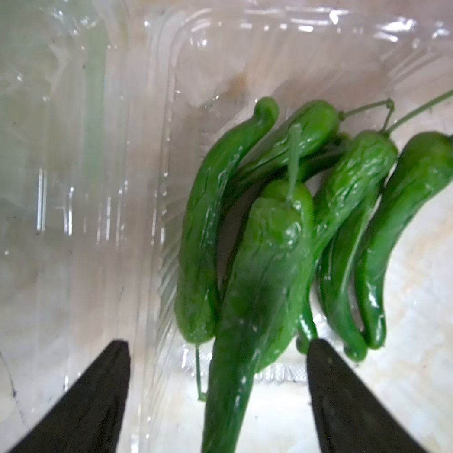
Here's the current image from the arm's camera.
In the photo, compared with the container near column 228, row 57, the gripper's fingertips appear lower.
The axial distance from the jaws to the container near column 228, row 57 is 9.5 cm.
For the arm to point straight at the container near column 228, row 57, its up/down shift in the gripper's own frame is 7.8 cm up.
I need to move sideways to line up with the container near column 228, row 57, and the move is 0.7 cm right.
